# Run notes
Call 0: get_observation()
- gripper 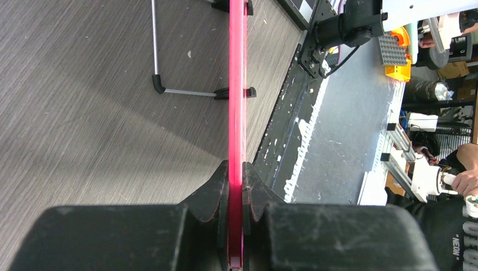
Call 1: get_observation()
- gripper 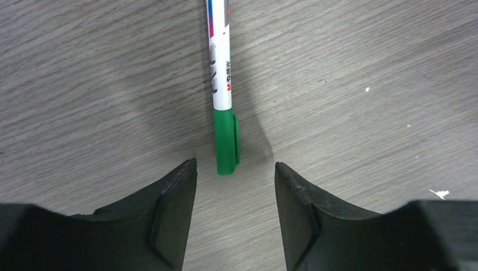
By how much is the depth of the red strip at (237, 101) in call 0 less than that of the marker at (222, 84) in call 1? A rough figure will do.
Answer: 0.02 m
